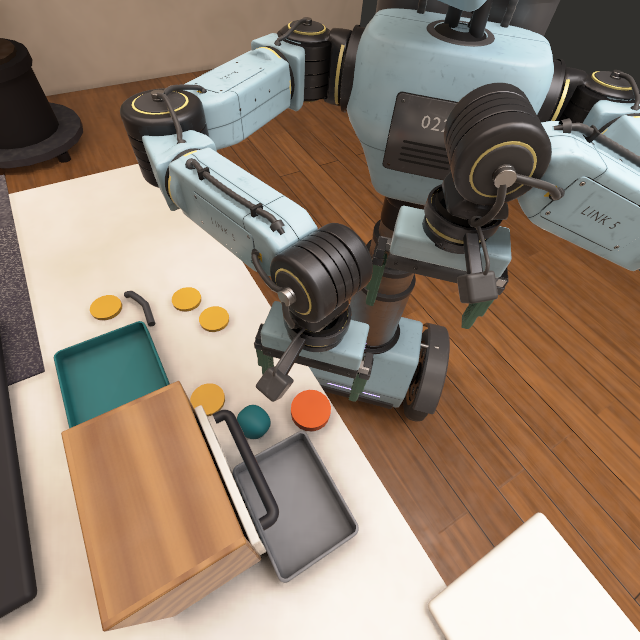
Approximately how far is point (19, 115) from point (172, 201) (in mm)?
2380

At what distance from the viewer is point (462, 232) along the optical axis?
331mm

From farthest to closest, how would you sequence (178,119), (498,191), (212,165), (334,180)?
(334,180), (178,119), (212,165), (498,191)

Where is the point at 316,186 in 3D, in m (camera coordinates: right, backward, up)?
(-0.021, -2.278, 0.800)

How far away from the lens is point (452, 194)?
0.332 metres

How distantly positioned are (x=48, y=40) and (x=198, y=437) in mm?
3303

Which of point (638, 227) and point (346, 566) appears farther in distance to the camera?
point (346, 566)

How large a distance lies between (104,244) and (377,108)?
629 millimetres

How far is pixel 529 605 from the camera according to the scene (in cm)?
48.9

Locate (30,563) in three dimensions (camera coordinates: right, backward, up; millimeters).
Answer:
(-363, -476, -305)

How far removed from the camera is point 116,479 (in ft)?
1.168

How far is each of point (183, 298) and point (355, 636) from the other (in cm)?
60.3

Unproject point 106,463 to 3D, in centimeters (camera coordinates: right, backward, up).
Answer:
(-20.4, -36.3, -13.7)

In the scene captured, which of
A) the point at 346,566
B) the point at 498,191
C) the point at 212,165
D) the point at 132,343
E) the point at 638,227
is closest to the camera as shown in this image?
the point at 498,191

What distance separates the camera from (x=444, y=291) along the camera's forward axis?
185.5cm

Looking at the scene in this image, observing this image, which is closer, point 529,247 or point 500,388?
point 500,388

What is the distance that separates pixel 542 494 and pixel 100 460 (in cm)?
146.6

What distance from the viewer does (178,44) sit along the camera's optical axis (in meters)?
2.860

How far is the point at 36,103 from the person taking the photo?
6.886 feet

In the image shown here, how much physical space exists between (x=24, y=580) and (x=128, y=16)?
3.344 meters

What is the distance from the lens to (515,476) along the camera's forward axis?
4.472 ft

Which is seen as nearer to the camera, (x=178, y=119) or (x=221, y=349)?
(x=178, y=119)

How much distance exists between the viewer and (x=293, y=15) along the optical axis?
3.117 m
